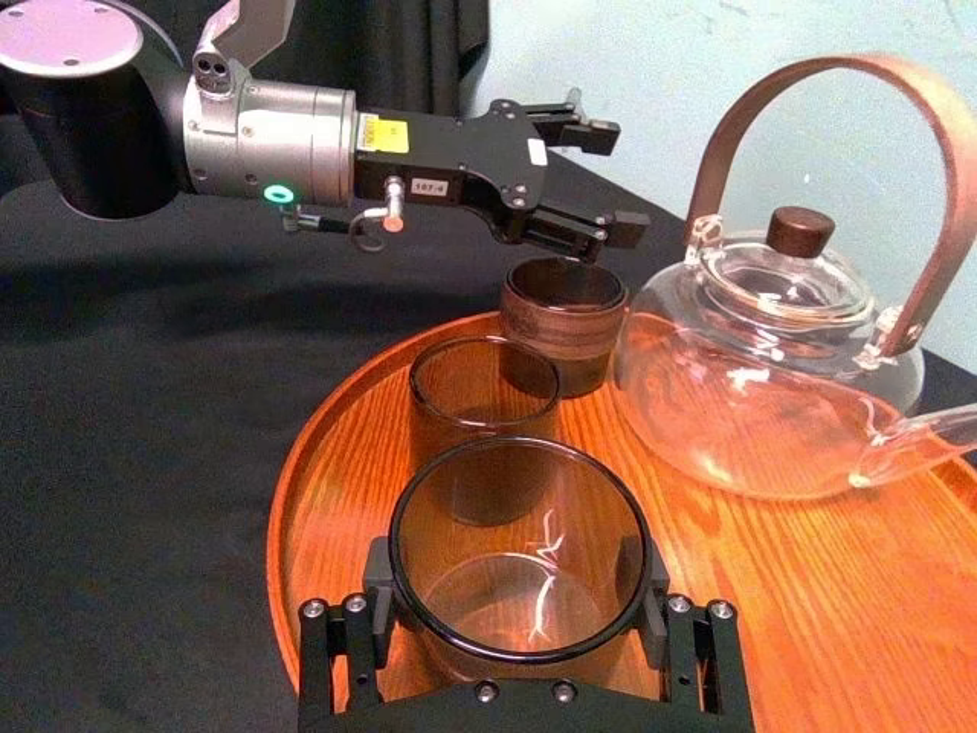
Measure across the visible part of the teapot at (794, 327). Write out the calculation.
Actual span ~ 19.4 cm
Edge pixels: (794, 64), (794, 498)
Span in pixels = 498 - 64 = 434 px
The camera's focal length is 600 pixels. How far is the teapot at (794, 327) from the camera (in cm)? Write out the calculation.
Depth = focal length * actual span / span in pixels = 600 * 19.4 / 434 = 26.8 cm
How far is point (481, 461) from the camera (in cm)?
19.0
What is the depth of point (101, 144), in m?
0.27
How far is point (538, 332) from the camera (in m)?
0.33
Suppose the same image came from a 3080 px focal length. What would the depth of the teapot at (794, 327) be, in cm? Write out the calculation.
Depth = focal length * actual span / span in pixels = 3080 * 19.4 / 434 = 137.7 cm
